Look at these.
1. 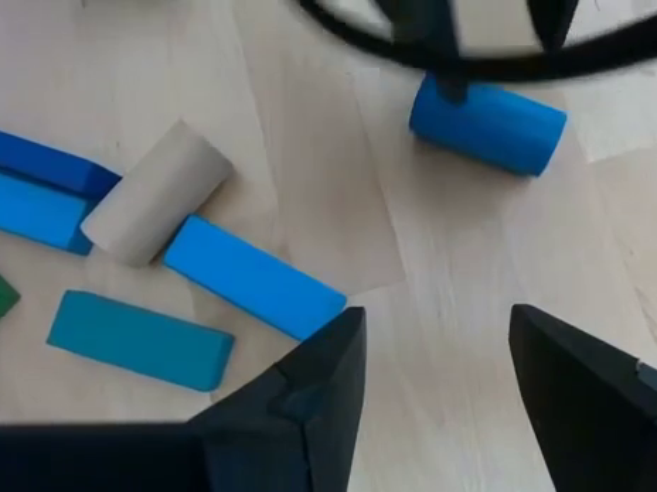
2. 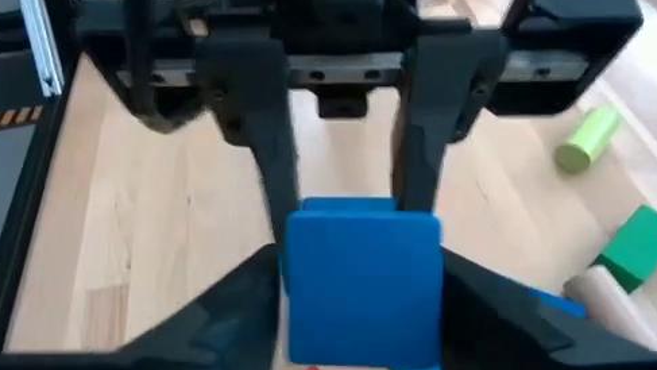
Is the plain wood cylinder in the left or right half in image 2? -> Right
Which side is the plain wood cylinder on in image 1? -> Left
